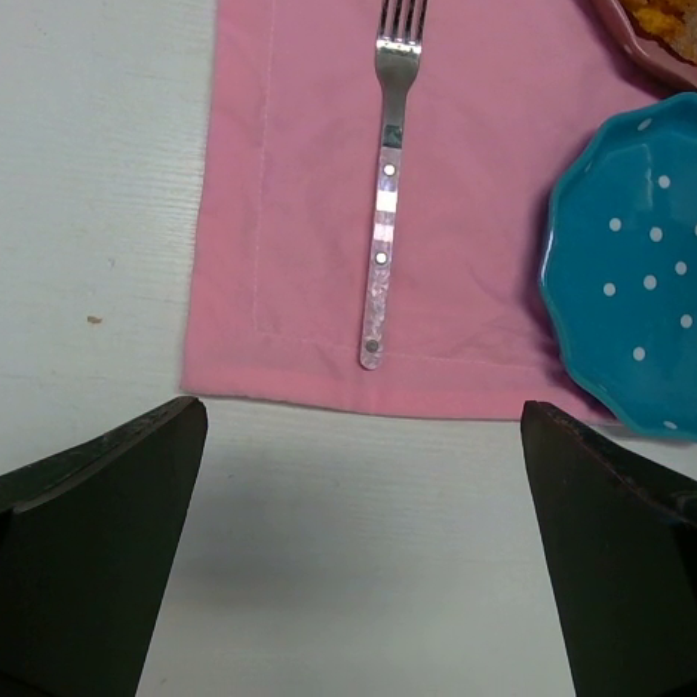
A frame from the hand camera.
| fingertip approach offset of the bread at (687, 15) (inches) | 10.4 |
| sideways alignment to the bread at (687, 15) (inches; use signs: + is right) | 6.8 |
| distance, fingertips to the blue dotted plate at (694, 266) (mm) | 275 |
